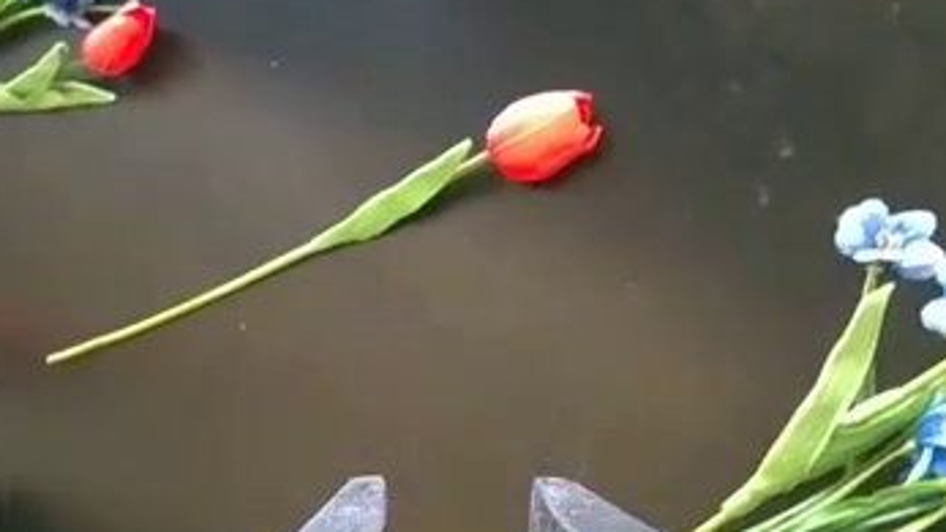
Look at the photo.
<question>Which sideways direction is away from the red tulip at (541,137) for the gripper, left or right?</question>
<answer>Left.</answer>
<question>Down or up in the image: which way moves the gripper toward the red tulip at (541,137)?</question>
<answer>Up.</answer>
